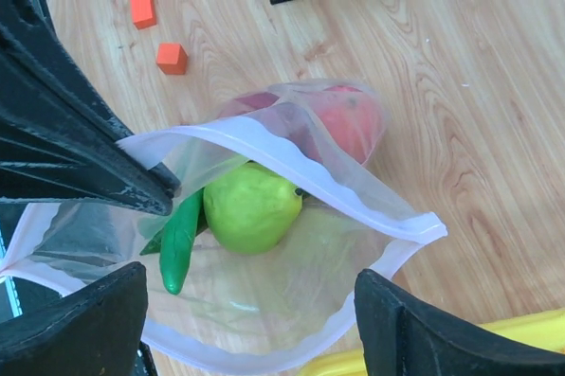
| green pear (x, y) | (x=249, y=206) |
